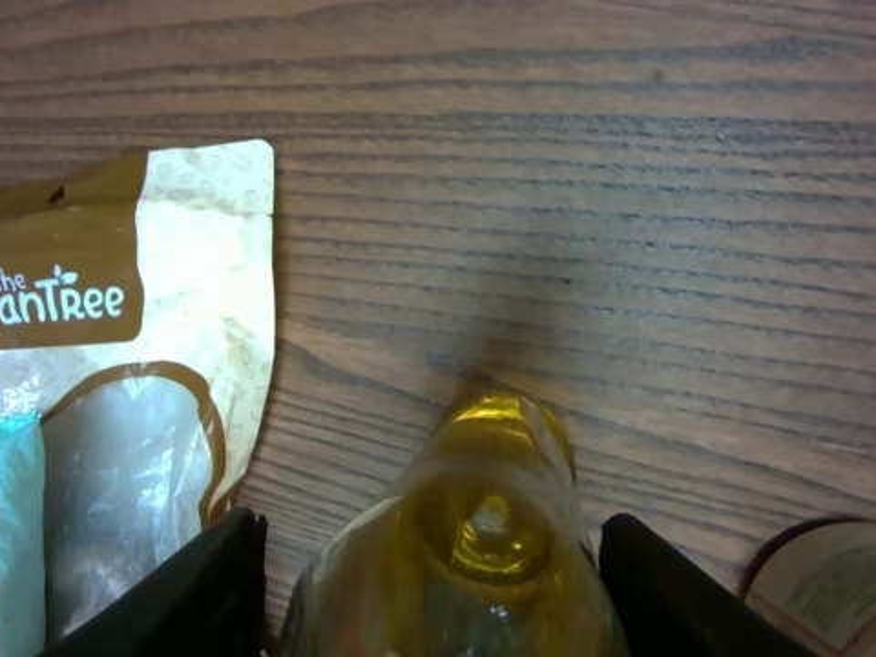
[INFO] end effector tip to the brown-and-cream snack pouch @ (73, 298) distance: 6.4 inches
